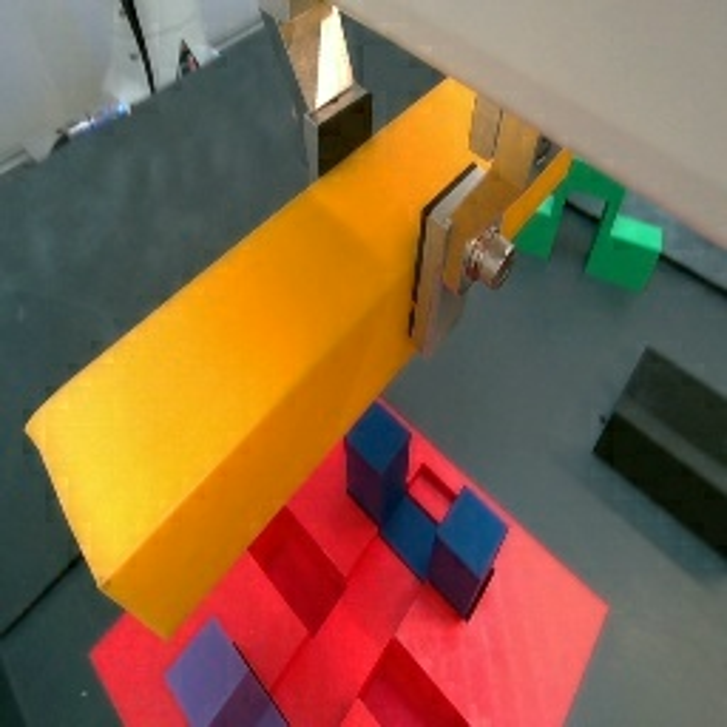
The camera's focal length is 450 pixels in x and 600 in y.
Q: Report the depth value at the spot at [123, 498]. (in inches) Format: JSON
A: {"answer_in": 3.4}
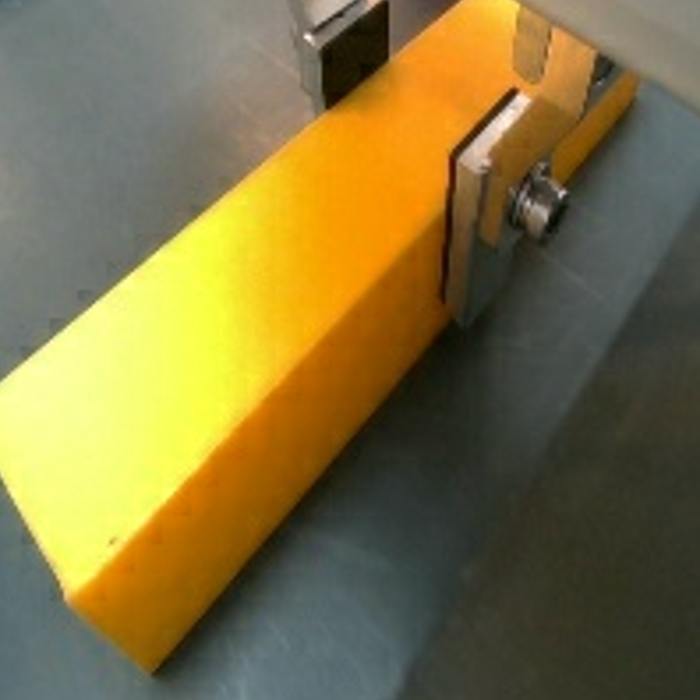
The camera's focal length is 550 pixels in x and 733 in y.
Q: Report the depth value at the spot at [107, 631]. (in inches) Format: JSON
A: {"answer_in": 3.6}
